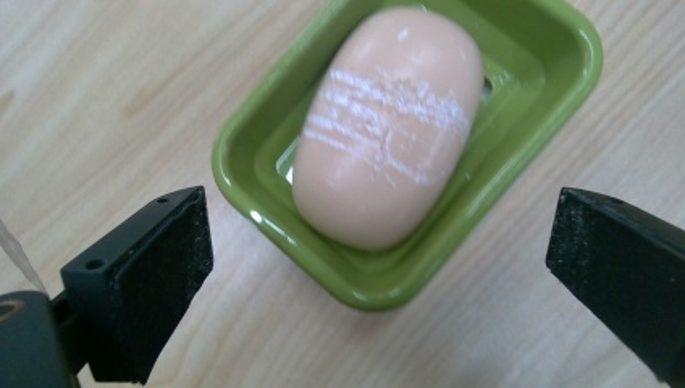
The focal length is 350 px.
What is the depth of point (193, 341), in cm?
15.9
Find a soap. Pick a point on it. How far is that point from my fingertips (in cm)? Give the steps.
Where the fingertips would meet: pixel (373, 200), depth ≈ 11.2 cm
Soap: pixel (393, 109), depth ≈ 11.5 cm
Forward = object depth − fingertip depth = 11.5 − 11.2 = 0.3 cm
Right of the fingertips ≈ 0.7 cm
Down from the fingertips ≈ -3.0 cm
Distance = √(forward² + right² + down²) = √(0.3² + 0.7² + (-3.0)²) = 3.1 cm
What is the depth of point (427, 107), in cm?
11.5
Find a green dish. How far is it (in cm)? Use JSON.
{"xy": [535, 37], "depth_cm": 12.9}
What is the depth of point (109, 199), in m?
0.167
